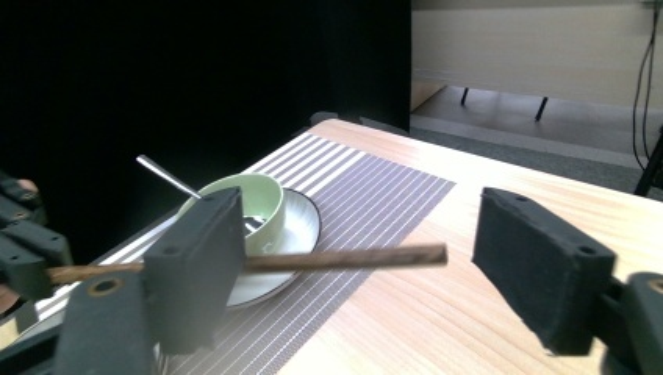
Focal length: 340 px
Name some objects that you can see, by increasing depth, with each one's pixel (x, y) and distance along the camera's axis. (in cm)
1. metal spoon: [146, 161], 38.8 cm
2. green bowl: [263, 196], 40.4 cm
3. white plate: [302, 221], 40.9 cm
4. striped placemat: [363, 200], 44.2 cm

